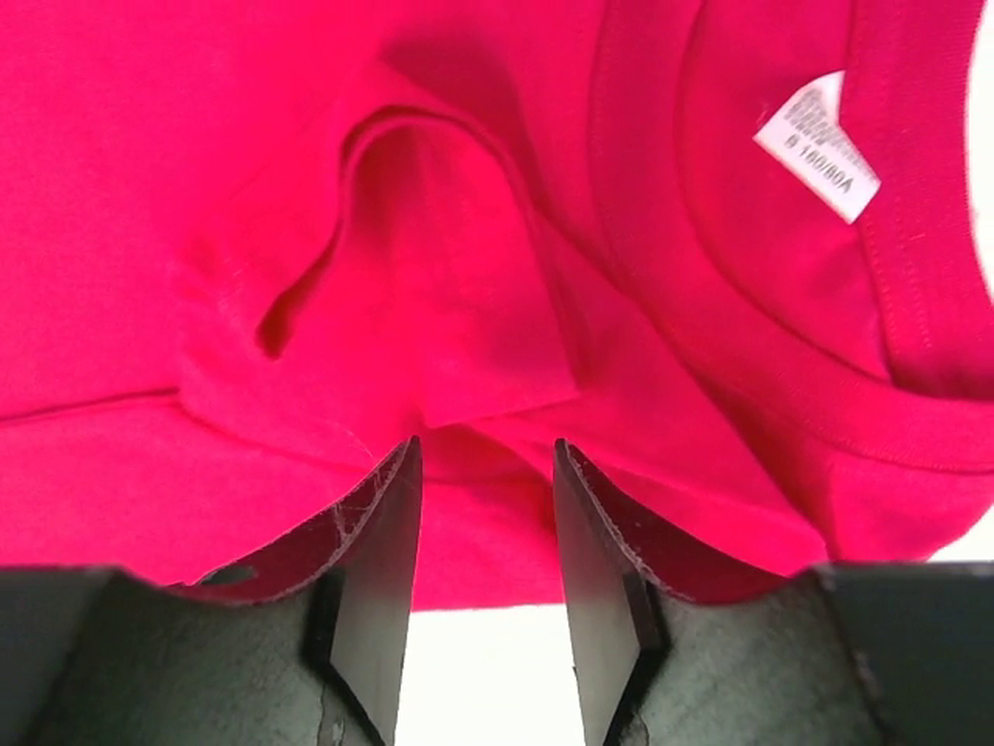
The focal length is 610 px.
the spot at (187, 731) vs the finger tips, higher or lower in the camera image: lower
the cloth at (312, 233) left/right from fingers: 43 mm to the left
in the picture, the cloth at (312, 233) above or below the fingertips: above
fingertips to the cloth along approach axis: 44 mm
